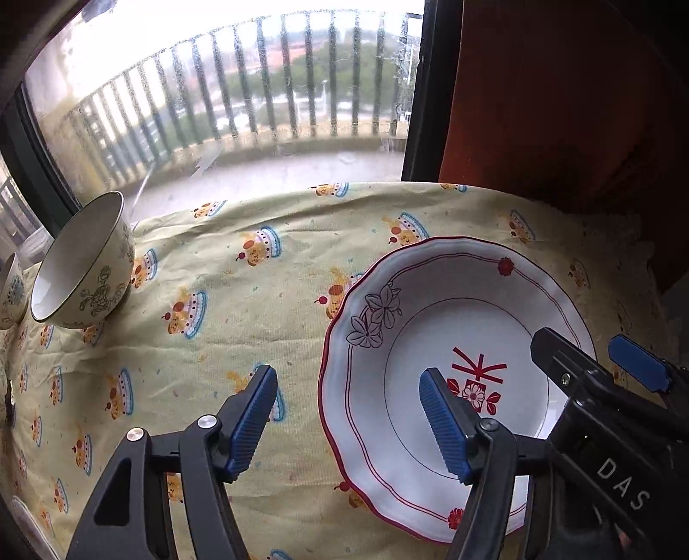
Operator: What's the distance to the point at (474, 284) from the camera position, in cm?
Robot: Roughly 16.0 centimeters.
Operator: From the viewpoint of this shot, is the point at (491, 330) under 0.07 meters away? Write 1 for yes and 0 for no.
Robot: 0
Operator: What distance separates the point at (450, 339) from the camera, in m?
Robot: Roughly 0.154 meters.
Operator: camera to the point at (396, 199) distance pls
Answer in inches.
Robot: Roughly 8.6 inches.
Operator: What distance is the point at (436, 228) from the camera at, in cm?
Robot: Roughly 20.6 centimeters.
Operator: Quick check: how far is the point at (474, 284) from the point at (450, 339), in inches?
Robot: Roughly 1.6 inches.
